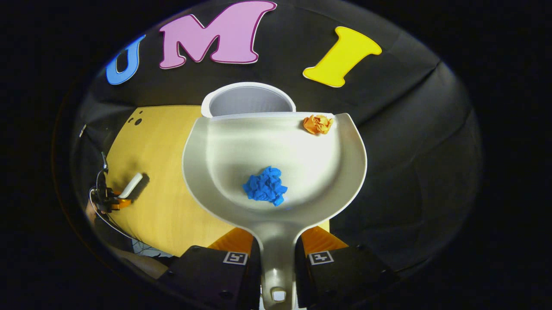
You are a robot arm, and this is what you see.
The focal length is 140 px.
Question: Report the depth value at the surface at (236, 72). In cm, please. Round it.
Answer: roughly 35 cm

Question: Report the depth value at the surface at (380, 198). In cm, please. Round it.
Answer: roughly 51 cm

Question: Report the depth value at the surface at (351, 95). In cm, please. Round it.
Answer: roughly 42 cm

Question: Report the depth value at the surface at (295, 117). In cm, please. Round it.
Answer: roughly 17 cm

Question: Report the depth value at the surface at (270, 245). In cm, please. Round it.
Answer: roughly 9 cm

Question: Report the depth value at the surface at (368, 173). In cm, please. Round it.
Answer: roughly 58 cm

